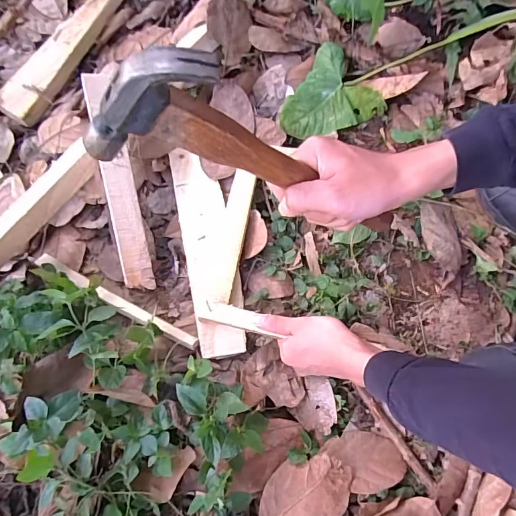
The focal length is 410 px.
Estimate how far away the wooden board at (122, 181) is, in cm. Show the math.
Edges: (95, 74), (141, 289)
True size ≈ 29.9 cm
Size in the image = √((141 − 95)² + (289 − 74)²) = 220 px
Depth = focal length × true size / size in the image = 410 × 29.9 / 220 = 55.7 cm
